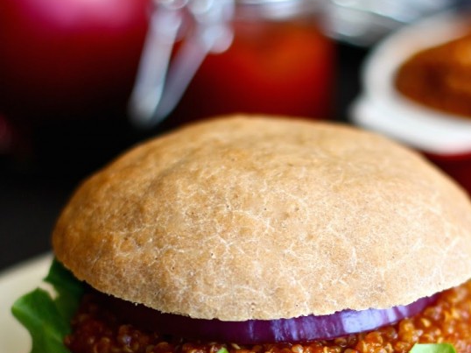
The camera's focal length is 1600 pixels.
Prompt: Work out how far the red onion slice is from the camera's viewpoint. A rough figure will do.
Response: 0.37 m

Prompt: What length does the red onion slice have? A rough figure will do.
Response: 0.07 m

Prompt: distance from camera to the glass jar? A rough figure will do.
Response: 0.59 m

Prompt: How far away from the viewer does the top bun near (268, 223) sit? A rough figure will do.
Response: 0.37 m

